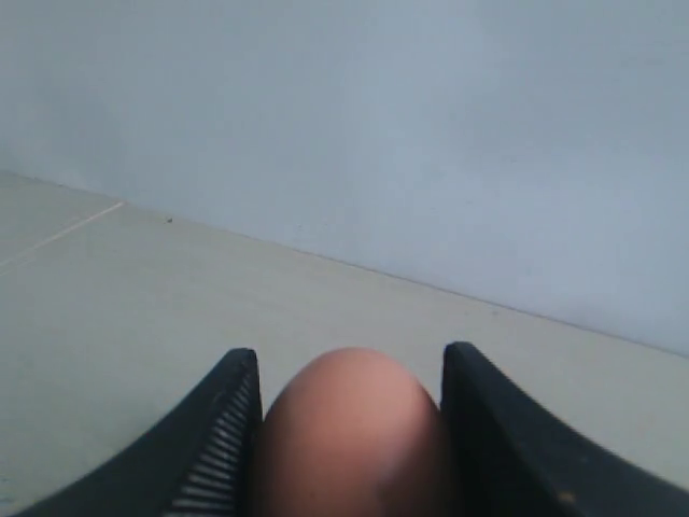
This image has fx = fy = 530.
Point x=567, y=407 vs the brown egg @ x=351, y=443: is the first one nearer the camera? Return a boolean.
false

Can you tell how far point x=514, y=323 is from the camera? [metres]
0.466 m

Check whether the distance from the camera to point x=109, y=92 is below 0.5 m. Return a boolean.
false

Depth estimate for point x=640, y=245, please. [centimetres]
38.8 cm

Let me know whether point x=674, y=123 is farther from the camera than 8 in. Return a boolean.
true

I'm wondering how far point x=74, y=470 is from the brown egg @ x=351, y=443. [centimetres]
37.4 cm

